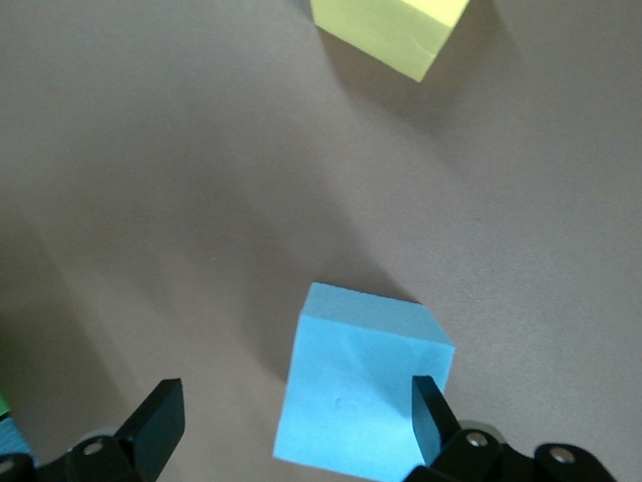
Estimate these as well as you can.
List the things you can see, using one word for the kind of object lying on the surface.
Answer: Blocks
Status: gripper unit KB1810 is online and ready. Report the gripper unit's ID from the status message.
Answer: The gripper unit's ID is KB1810.
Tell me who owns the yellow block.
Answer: I can't tell who owns the yellow block from a photo.
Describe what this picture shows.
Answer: A black two-fingered gripper is above a plain grey surface with a light blue block near one finger, a pale yellow block at the top edge, and bits of green and blue at the left edge.
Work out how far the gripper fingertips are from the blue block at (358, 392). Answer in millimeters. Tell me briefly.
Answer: Approximately 29 mm.
